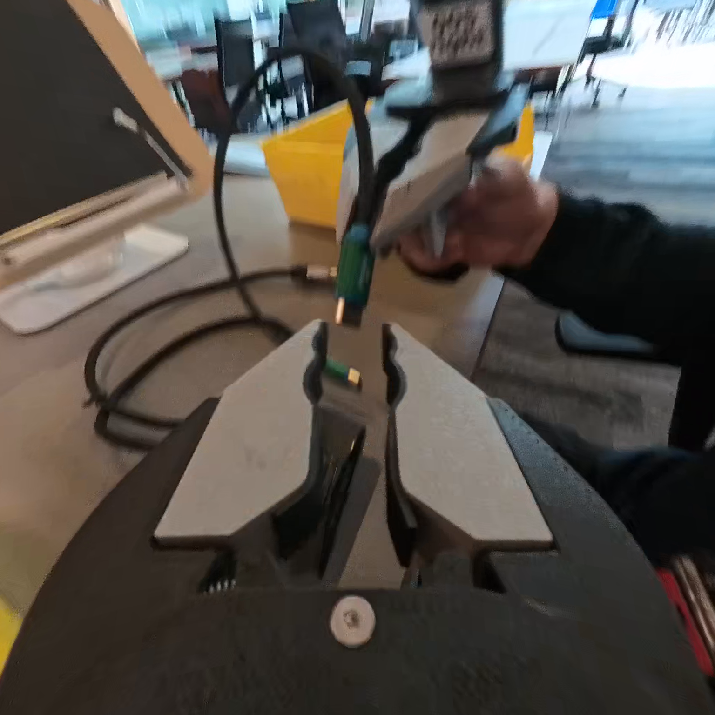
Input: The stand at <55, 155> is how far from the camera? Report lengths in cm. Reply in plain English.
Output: Somewhere near 37.0 centimeters.
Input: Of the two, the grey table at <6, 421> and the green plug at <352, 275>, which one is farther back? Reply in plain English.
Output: I think the grey table.
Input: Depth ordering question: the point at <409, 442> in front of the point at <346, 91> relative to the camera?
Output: yes
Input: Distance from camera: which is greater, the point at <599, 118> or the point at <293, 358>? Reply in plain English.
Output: Farther: the point at <599, 118>
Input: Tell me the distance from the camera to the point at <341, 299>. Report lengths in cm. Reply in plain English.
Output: Its depth is about 15.6 centimeters.
